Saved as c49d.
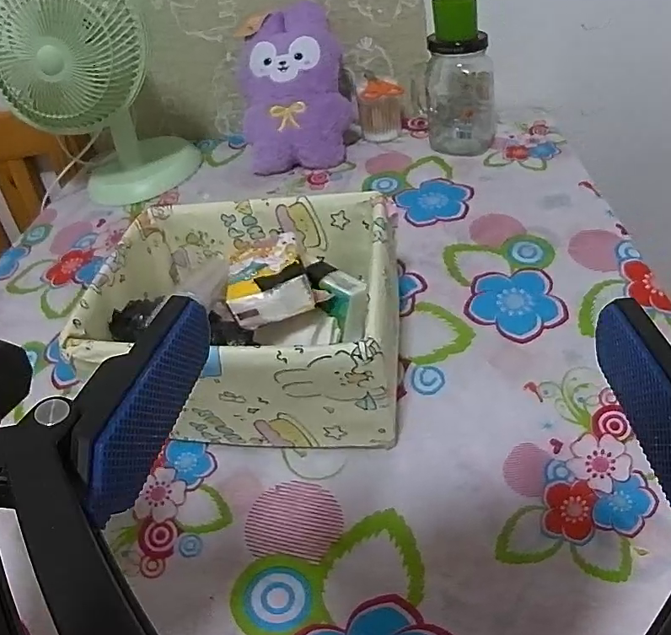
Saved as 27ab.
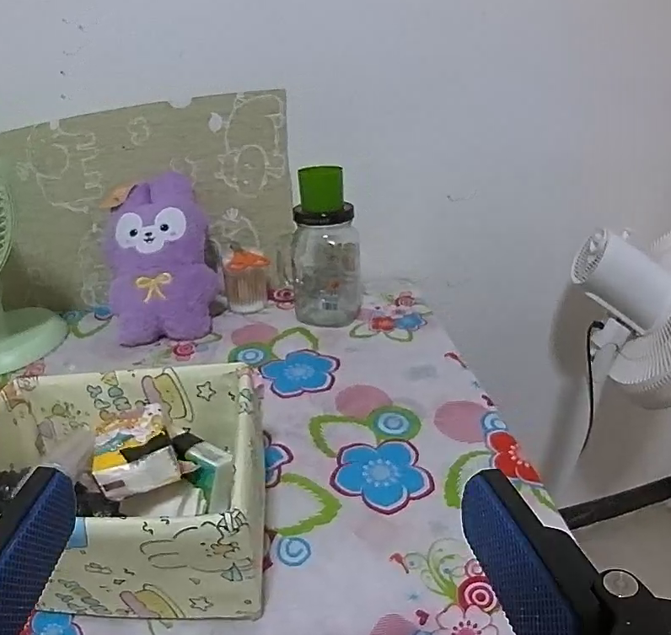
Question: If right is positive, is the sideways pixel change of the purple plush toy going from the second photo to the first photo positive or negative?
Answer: positive

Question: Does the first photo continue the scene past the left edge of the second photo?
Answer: yes

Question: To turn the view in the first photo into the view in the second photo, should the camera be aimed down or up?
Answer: up

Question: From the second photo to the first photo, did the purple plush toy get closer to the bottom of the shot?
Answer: no

